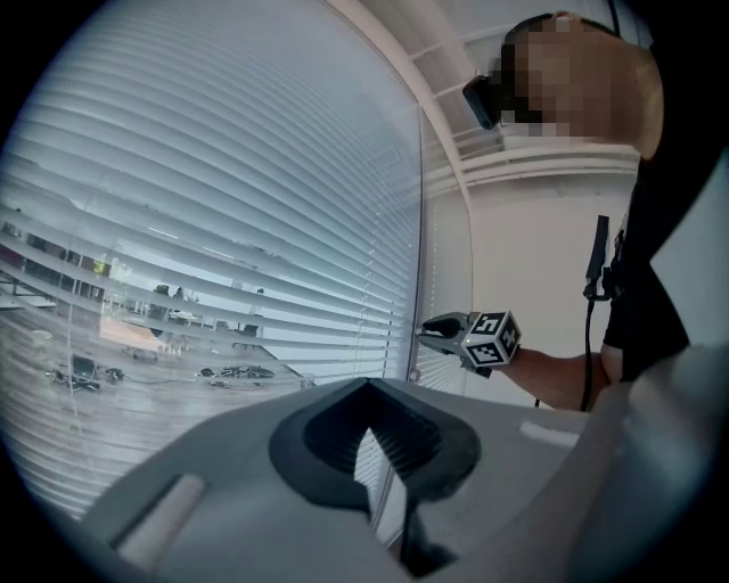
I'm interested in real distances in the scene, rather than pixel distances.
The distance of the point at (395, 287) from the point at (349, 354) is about 0.185 m.
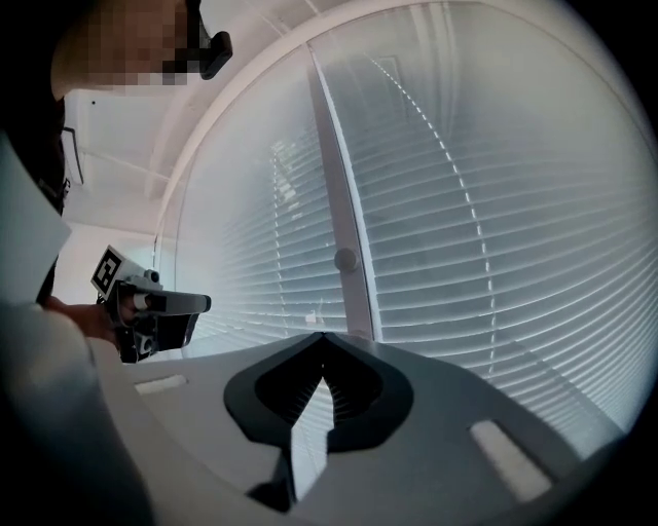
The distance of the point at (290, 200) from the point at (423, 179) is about 0.257 m.
